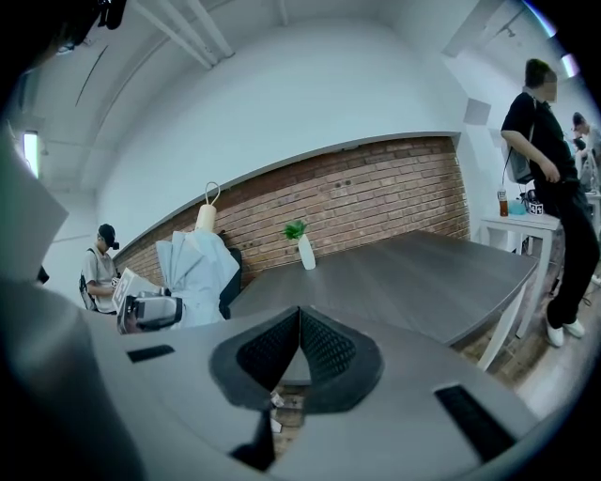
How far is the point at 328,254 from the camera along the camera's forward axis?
983 mm

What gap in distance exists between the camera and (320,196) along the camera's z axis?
942mm

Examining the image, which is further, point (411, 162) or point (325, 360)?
point (411, 162)

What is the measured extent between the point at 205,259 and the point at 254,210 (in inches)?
36.44

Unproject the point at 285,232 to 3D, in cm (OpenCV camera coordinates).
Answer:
(-8.5, -2.5, 76.7)

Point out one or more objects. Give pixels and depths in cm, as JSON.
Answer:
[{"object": "umbrella", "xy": [192, 273], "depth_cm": 13.8}]

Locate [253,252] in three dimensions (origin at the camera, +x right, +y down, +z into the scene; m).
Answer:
(-0.371, 0.118, 1.072)

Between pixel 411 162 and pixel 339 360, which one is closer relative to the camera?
pixel 339 360

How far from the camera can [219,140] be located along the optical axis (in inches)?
32.57

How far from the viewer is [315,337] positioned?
0.081 meters

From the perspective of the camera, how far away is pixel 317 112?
2.377 ft

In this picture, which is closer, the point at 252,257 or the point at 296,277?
the point at 296,277

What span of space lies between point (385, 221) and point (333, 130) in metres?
0.689

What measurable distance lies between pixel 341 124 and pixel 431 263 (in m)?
0.889

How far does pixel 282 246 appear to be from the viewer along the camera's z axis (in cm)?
103.1

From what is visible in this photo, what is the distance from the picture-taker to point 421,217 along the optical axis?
85.4 centimetres

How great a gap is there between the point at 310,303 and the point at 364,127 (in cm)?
101.3

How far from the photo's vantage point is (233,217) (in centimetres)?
105.5
